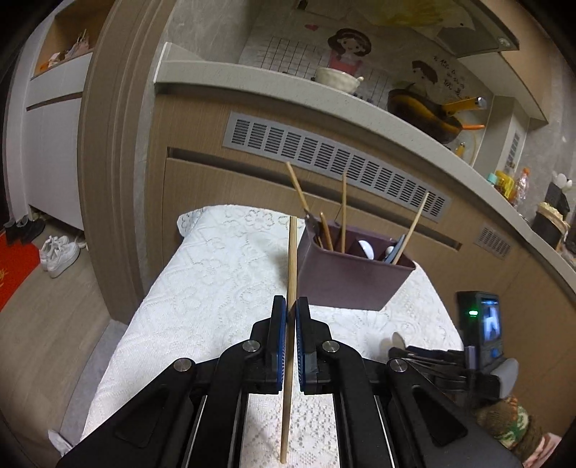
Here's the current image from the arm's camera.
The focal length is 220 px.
Query: How far does the spot at <341, 317> lie from the point of view of this shot? I need it in inches.
Result: 12.9 inches
Query: How far back from the lens is the purple utensil holder at <345, 277>? I need it in inches.
Result: 12.0 inches
Query: Distance of the bowl at <338, 79> from the lens? I need it in inches.
Result: 16.2 inches
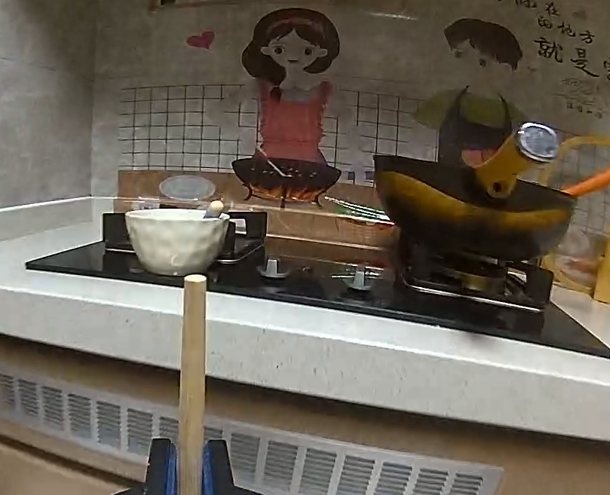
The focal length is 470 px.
Query: How far does the spot at <523, 204> lie from the point of view of this shot? I need it in inches.
Result: 19.7 inches
Query: How far back from the lens is the spot at <289, 71>? I need it in inches.
Result: 36.1 inches
Query: Distance of the spot at <406, 178> from the lens? I need it in inches.
Result: 21.8 inches
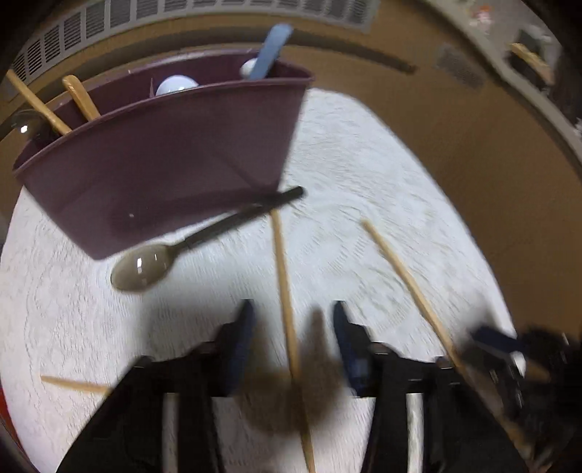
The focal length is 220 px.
Query: How far does the black handle at <225, 225> lie from the point of view of this shot? I need it in inches.
Result: 6.3 inches
Query: How far back from the lens is the purple utensil holder at <164, 159>? I need it in inches.
Result: 3.8 inches
Query: Distance of the spot at <296, 56> from the lens? I need it in inches.
Result: 9.9 inches
